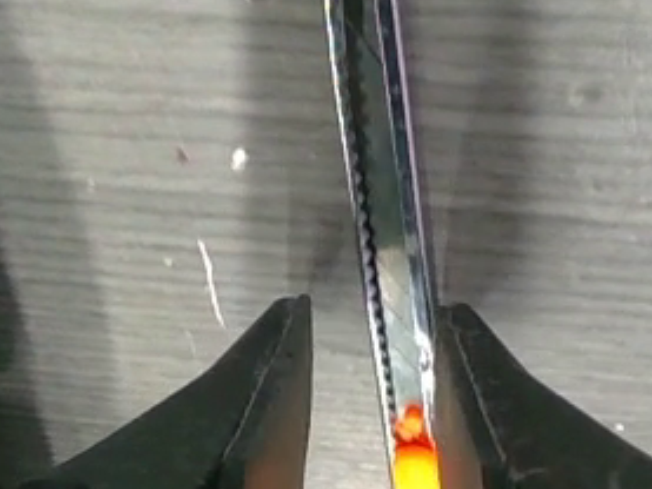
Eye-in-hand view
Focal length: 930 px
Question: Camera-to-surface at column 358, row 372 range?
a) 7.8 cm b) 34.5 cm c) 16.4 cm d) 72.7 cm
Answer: c

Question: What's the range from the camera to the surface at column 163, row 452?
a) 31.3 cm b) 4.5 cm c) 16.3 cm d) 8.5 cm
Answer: d

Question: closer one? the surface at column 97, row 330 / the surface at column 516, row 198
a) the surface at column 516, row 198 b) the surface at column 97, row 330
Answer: a

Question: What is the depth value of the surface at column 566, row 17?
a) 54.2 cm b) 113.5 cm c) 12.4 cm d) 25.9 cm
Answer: c

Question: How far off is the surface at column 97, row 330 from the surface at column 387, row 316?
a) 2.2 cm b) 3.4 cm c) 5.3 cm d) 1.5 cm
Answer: c

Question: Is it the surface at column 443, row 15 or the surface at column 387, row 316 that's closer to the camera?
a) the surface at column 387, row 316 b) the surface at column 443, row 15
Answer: b

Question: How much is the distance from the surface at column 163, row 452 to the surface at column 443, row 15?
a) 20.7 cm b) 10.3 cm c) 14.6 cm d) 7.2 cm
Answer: d

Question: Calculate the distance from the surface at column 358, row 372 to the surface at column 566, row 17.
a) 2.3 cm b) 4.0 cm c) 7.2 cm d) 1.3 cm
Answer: c

